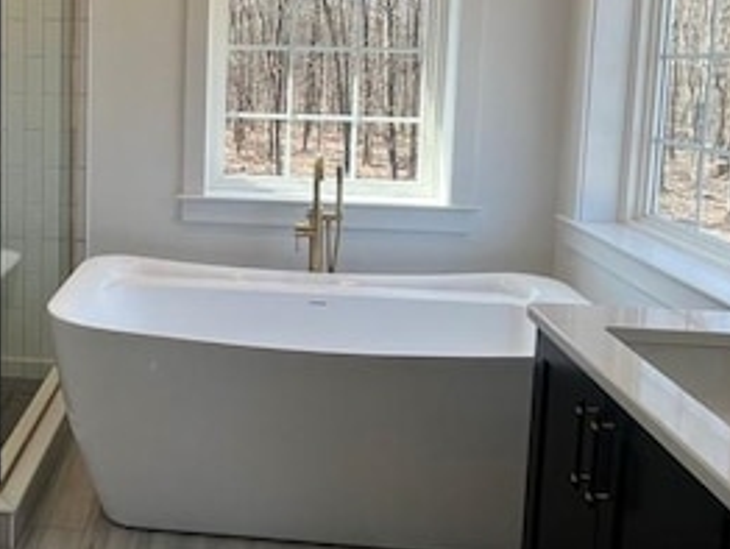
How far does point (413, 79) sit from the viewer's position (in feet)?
11.2

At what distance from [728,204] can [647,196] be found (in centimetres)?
48

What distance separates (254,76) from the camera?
3.29m

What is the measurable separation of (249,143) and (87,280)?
994 millimetres

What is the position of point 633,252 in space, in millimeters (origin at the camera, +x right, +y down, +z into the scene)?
(833, -104, 2883)

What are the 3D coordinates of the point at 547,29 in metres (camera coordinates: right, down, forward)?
(0.70, -0.99, 3.25)

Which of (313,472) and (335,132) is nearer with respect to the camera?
(313,472)

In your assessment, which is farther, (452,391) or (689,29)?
(689,29)

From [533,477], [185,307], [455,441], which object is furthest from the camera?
[185,307]

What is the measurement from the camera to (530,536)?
2067mm

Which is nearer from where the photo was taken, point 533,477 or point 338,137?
point 533,477

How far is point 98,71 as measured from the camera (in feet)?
9.98

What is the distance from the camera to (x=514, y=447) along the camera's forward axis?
2.49 meters

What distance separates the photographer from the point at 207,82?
3.12 meters

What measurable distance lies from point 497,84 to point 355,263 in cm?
93

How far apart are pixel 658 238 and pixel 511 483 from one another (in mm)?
1048

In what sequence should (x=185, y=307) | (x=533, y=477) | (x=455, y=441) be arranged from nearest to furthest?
(x=533, y=477) < (x=455, y=441) < (x=185, y=307)

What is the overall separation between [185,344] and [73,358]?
1.10 ft

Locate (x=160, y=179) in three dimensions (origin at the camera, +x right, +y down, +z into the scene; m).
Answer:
(-0.86, -0.39, 3.20)

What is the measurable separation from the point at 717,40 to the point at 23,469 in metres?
2.59

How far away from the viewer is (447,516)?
8.41 ft

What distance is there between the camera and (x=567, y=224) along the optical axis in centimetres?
333

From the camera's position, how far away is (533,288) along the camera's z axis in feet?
10.2
